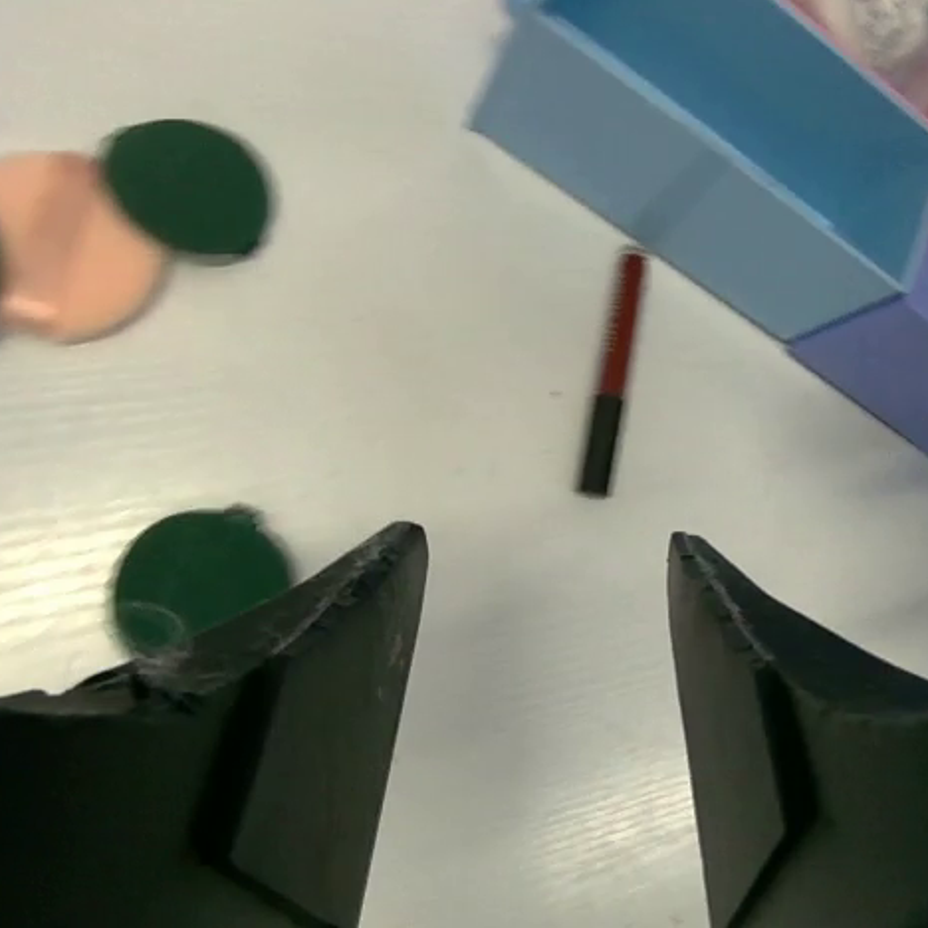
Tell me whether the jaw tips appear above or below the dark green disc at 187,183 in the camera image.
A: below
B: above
A: below
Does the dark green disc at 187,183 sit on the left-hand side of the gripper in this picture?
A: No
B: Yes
B: Yes
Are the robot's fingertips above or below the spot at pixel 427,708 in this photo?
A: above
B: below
A: above
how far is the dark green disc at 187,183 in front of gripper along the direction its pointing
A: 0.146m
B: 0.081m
A: 0.146m
